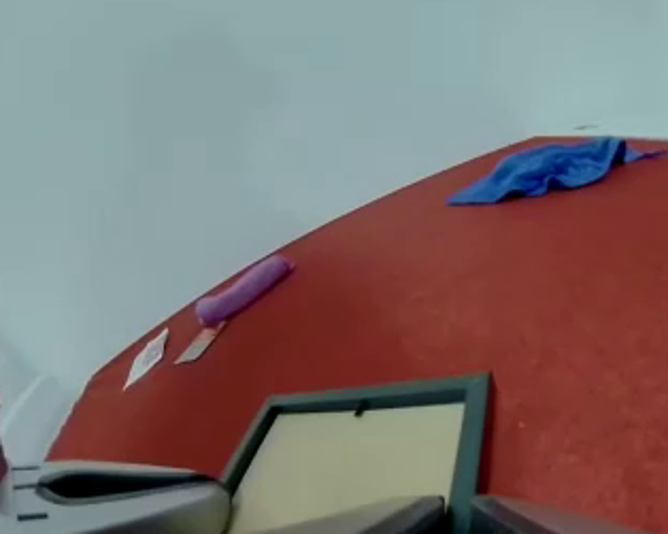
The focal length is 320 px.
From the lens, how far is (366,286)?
336 mm

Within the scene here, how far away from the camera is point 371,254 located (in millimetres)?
415

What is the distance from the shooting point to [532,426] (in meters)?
0.110

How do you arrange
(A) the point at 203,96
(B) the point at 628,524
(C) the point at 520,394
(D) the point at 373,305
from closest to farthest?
1. (B) the point at 628,524
2. (C) the point at 520,394
3. (D) the point at 373,305
4. (A) the point at 203,96

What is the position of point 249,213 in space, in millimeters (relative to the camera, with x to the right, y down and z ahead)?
(-171, -109, 697)

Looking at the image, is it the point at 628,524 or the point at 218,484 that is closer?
the point at 628,524

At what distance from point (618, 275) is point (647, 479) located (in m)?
0.149

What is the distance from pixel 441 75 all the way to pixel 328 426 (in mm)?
755

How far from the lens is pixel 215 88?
629mm

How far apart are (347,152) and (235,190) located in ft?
0.776

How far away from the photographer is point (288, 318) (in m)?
0.363

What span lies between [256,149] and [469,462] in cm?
67.5

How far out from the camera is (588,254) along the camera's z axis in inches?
7.79

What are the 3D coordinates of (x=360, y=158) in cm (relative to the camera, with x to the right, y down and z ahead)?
(4.9, -23.0, 69.8)

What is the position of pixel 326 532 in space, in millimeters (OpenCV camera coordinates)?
(-7, 65, 67)

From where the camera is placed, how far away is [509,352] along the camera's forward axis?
0.515 ft

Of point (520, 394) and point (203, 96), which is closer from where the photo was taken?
point (520, 394)

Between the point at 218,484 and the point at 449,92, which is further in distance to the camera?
the point at 449,92

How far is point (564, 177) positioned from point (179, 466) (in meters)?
0.501

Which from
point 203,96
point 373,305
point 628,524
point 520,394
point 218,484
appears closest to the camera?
point 628,524

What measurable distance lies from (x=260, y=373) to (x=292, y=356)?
0.034 meters

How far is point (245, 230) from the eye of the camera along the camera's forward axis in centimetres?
70.3

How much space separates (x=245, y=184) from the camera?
0.682 meters
